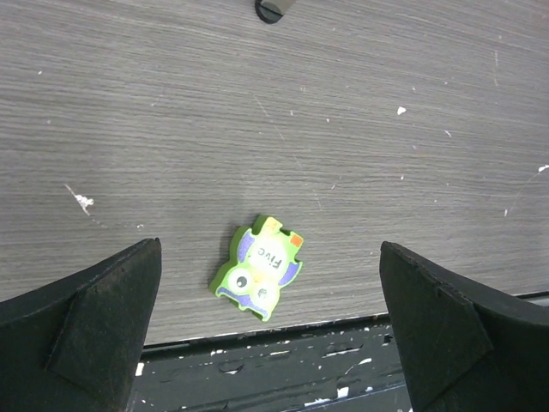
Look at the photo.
Q1. Give me the width of the small green toy, please. Give it in m.
A1. 0.052 m.

Q2. How far off is the small green toy from whoever took this picture (m)?
A2. 0.271 m.

